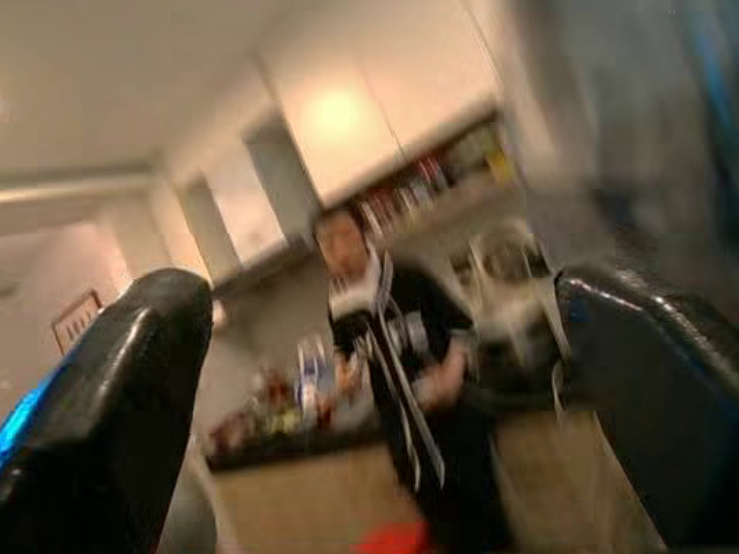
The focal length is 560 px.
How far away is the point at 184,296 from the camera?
3.31 inches

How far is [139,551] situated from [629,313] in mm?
72

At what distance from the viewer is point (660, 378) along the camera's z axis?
0.247 feet

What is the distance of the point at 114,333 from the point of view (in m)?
0.071

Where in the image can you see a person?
[399, 382]

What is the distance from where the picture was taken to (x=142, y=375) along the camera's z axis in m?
0.068

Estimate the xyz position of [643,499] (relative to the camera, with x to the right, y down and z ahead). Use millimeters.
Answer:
(38, 31, 81)

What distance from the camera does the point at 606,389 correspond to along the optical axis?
90mm

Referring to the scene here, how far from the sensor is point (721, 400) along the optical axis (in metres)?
0.067

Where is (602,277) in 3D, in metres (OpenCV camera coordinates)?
(0.038, 0.000, 0.092)

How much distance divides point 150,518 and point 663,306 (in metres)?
0.073

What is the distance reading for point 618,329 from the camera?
84 millimetres

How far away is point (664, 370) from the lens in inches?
2.92
